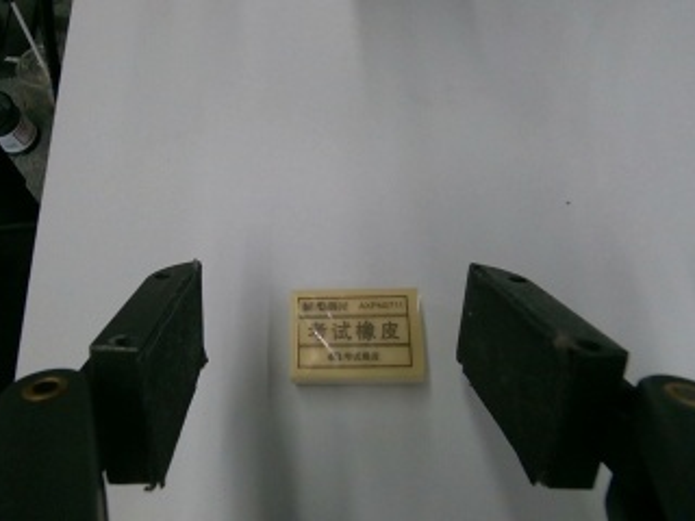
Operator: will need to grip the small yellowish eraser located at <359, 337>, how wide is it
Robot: 1.2 inches
